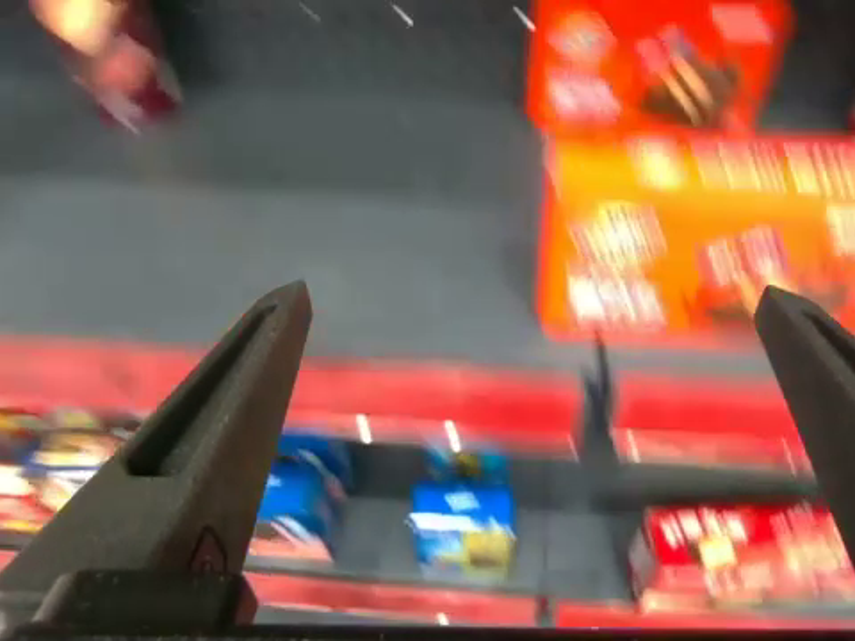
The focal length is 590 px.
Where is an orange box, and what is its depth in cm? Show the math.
Position in the image: (659, 63)
Endpoints: (529, 66), (775, 66)
Span in pixels = 775 - 529 = 246 px
True span: about 19.5 cm
Distance from the camera = focal length * true span / span in pixels = 590 * 19.5 / 246 = 46.8 cm
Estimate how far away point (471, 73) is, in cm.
49.3
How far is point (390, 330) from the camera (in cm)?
33.9
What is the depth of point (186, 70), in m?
0.491
